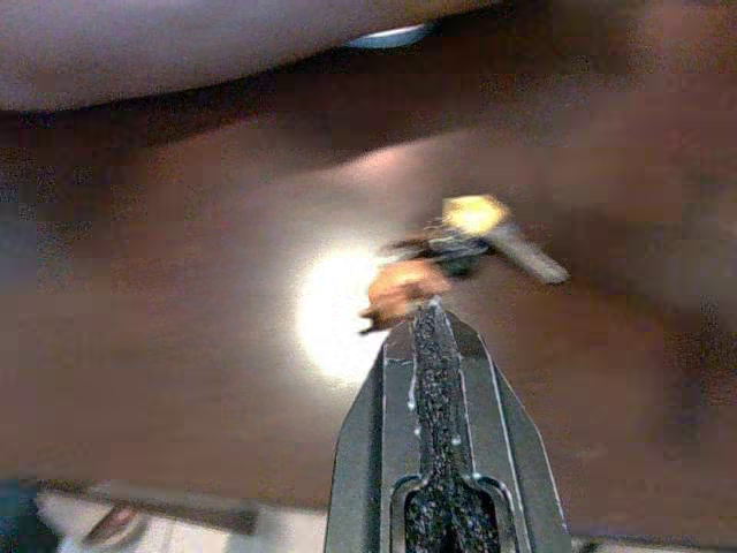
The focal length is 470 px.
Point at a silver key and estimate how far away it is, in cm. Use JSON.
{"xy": [504, 236], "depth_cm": 19.3}
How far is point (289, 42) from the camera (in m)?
0.25
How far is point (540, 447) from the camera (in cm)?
7.0
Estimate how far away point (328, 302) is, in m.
0.19
